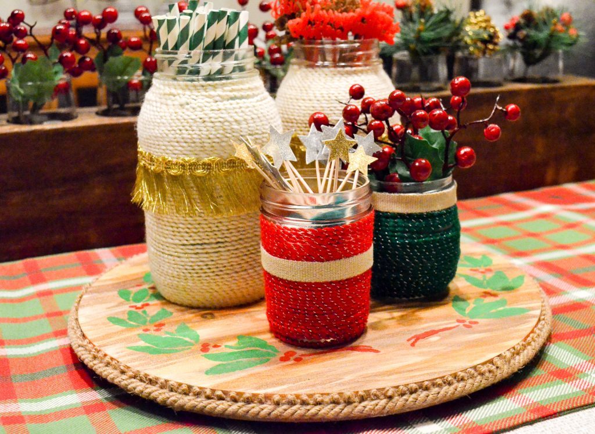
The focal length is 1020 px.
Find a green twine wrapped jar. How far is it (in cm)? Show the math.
Pixel: (415, 239)
Endpoints: (409, 298), (420, 183)
Apparent span = √((420 − 409)² + (298 − 183)²) = 116 px
Actual span ≈ 8.0 cm
Distance = focal length × actual span ÷ apparent span = 1020 × 8.0 ÷ 116 = 70.3 cm
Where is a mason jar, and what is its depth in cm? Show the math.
Pixel: (203, 176)
Endpoints: (203, 51), (203, 307)
Apparent span = 307 − 51 = 256 px
Actual span ≈ 17.4 cm
Distance = focal length × actual span ÷ apparent span = 1020 × 17.4 ÷ 256 = 69.3 cm
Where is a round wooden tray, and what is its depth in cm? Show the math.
Pixel: (311, 377)
Endpoints: (75, 352), (543, 341)
Apparent span = √((543 − 75)² + (352 − 341)²) = 468 px
Actual span ≈ 30.0 cm
Distance = focal length × actual span ÷ apparent span = 1020 × 30.0 ÷ 468 = 65.4 cm
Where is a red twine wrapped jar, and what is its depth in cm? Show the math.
Pixel: (316, 263)
Endpoints: (311, 171), (316, 346)
Apparent span = √((316 − 311)² + (346 − 171)²) = 175 px
Actual span ≈ 11.1 cm
Distance = focal length × actual span ÷ apparent span = 1020 × 11.1 ÷ 175 = 64.7 cm
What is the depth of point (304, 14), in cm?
73.9
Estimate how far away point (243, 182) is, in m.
0.693
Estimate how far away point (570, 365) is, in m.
0.656
